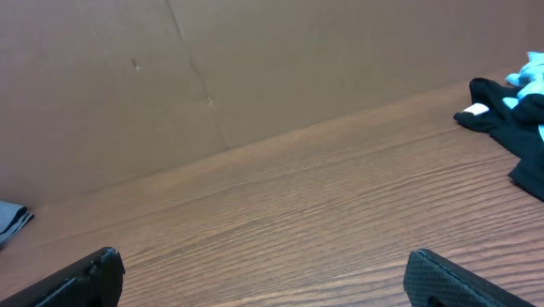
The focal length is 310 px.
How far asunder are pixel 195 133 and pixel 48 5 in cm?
32.9

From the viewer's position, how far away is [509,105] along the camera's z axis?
1.379 feet

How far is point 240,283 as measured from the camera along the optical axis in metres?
0.33

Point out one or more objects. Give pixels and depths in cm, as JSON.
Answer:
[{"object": "brown cardboard wall", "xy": [249, 60], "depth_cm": 56.3}]

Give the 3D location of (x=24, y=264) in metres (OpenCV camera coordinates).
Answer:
(-0.413, 0.185, 0.493)

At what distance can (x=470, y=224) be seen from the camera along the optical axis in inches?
11.97

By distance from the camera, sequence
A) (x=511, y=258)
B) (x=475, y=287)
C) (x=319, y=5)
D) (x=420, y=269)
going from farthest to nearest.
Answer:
(x=319, y=5) → (x=511, y=258) → (x=420, y=269) → (x=475, y=287)

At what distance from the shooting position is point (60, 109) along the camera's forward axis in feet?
1.90

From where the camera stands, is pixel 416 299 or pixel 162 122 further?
pixel 162 122

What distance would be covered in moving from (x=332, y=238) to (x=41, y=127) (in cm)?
60.6

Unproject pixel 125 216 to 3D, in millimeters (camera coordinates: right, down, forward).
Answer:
(-261, 112, 533)

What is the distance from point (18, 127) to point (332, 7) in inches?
25.56

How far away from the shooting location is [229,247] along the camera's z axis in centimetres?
38.2

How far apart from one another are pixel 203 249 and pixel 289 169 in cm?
18.8

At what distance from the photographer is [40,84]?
1.826 feet

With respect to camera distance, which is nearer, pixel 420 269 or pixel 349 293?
pixel 420 269

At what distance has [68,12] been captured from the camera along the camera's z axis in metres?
0.51

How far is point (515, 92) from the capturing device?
44.9 cm
